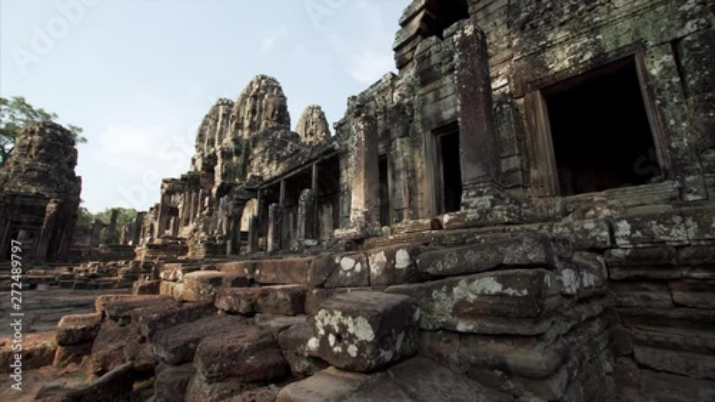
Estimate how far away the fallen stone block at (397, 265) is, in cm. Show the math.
Edge pixels: (367, 252), (420, 252)
Actual span ~ 36.8 cm
Apparent span = 420 - 367 = 53 px
Focal length ~ 320 px
Distance from the camera = focal length * actual span / apparent span = 320 * 36.8 / 53 = 222.2 cm
